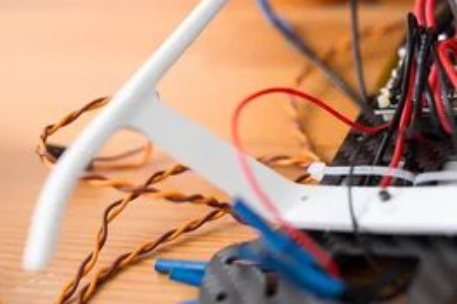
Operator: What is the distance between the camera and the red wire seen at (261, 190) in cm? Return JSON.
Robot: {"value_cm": 34.4}
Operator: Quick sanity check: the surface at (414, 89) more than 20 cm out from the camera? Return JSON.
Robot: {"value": true}
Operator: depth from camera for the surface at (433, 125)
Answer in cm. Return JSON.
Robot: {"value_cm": 36.4}
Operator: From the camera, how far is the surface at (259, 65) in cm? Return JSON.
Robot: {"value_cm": 46.3}
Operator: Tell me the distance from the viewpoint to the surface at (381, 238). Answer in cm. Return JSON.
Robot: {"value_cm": 33.0}
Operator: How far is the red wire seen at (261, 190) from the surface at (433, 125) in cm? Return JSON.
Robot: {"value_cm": 5.5}
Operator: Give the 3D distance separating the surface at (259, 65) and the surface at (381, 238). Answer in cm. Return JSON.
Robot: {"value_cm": 14.4}
